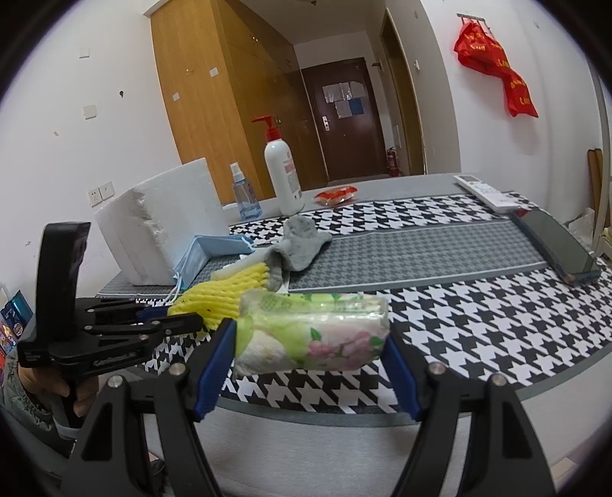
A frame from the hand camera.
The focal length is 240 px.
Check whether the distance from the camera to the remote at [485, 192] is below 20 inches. yep
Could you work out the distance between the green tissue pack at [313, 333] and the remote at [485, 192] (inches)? 15.0
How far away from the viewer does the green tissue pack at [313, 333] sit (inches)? 3.9
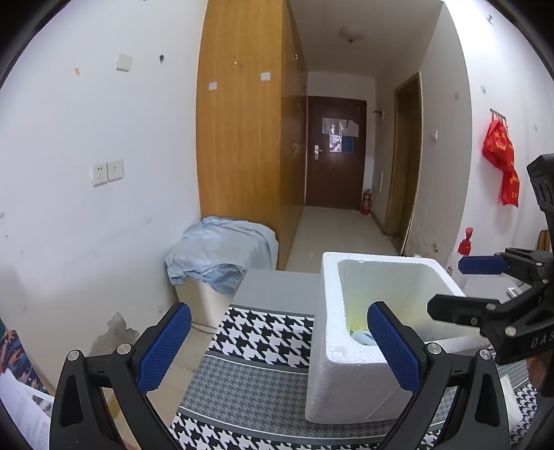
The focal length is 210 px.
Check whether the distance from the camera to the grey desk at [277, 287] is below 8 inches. nope
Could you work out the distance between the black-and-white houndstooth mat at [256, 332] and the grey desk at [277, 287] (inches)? 5.6
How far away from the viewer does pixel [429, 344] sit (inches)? 2.5
